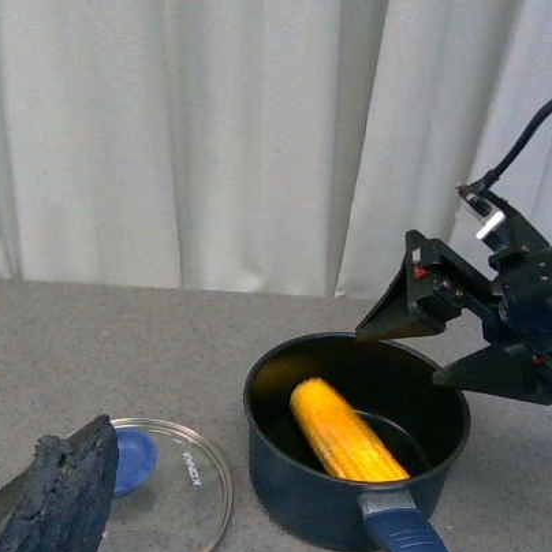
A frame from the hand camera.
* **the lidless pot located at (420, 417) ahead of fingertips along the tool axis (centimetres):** 29.3
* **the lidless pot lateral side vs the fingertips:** right
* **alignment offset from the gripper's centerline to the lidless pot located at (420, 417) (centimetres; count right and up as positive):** 10.2, -22.8
